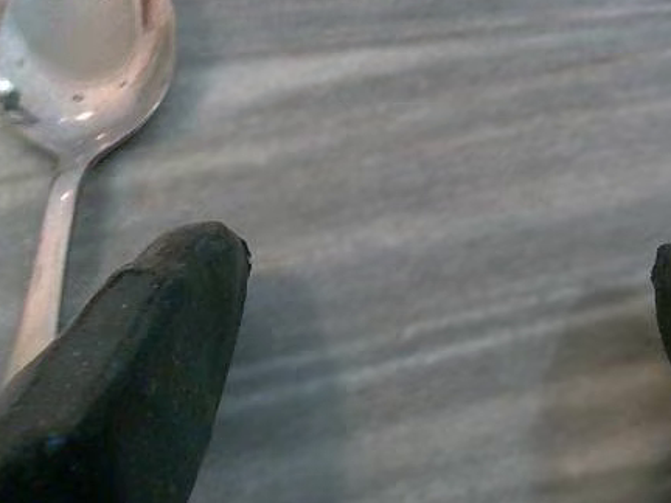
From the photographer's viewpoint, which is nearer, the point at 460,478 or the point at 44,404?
the point at 44,404

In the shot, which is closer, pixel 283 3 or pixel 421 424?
pixel 421 424

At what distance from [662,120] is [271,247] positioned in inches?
3.54

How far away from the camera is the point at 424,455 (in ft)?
0.297

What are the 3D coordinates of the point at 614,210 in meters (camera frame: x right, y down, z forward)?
(0.054, -0.008, 0.116)

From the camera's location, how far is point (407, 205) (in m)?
0.119

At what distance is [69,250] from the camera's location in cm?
11.8

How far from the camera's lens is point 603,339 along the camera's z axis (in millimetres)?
99

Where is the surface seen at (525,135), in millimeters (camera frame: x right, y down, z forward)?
(41, -25, 129)

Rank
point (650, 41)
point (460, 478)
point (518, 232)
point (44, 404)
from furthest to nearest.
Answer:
1. point (650, 41)
2. point (518, 232)
3. point (460, 478)
4. point (44, 404)

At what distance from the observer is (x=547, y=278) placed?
0.107m

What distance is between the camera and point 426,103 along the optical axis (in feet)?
0.452

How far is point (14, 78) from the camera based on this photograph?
0.463 ft

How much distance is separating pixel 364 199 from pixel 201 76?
0.054 metres

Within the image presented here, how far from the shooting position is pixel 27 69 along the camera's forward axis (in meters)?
0.142

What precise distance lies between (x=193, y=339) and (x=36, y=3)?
0.107 m

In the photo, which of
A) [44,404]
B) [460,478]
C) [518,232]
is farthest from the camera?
[518,232]

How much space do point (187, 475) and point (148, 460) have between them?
0.039 ft

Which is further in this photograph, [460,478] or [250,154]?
[250,154]

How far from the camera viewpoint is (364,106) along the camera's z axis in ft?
0.453

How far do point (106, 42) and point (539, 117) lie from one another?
3.92 inches

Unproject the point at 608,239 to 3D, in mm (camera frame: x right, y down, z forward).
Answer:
(51, -2, 111)

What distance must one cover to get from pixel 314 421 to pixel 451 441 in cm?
2.1
